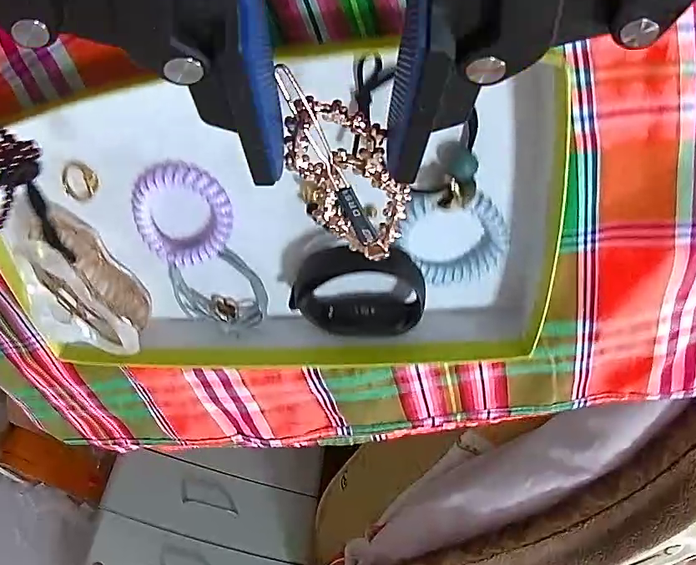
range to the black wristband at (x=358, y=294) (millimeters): 255
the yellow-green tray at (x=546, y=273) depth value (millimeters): 211
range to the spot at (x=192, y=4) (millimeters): 68
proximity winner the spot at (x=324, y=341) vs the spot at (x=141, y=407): spot at (x=324, y=341)
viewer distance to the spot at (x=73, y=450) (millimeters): 990
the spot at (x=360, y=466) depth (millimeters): 823
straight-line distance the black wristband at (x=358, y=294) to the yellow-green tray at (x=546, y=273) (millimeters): 92
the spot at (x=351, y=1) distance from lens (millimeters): 172
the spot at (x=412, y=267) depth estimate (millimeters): 228
